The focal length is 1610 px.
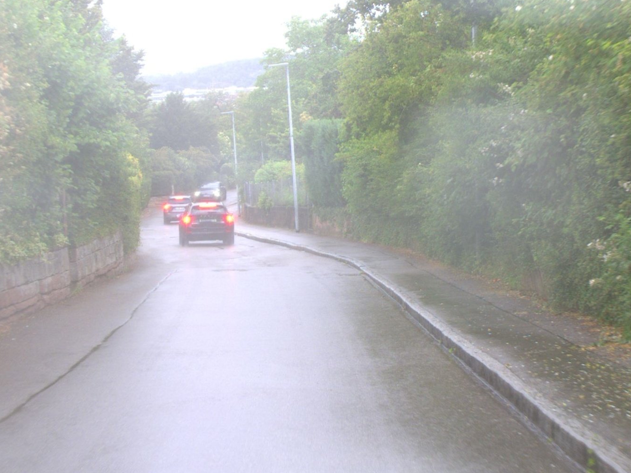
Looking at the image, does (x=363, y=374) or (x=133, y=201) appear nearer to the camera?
(x=363, y=374)

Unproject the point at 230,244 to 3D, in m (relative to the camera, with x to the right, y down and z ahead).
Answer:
(-2.84, 0.27, 53.80)

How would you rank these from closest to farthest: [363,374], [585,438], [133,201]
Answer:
[585,438] → [363,374] → [133,201]

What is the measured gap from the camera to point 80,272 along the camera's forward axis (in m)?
24.9

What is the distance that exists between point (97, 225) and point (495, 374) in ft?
53.1

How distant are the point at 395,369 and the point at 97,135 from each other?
12.4 metres

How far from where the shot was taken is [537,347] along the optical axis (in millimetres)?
15771

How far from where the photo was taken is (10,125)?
52.8ft

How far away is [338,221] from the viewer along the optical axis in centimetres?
5245

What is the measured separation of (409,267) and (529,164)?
15.3 metres

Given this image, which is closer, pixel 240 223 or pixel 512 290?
pixel 512 290

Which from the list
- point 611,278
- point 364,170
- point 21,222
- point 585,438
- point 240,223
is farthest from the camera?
point 240,223

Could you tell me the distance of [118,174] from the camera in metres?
32.0

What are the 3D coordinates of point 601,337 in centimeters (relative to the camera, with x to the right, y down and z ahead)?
(292, 102, 1645)

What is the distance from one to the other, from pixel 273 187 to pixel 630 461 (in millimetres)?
67022

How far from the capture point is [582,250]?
17921mm

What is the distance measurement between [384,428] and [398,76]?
2498cm

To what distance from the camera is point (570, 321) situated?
61.1ft

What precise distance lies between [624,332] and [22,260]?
793 centimetres

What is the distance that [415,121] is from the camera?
36518mm

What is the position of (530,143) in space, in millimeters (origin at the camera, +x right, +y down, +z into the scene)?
(2607, -1123, 19554)

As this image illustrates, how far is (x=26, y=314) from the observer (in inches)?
806
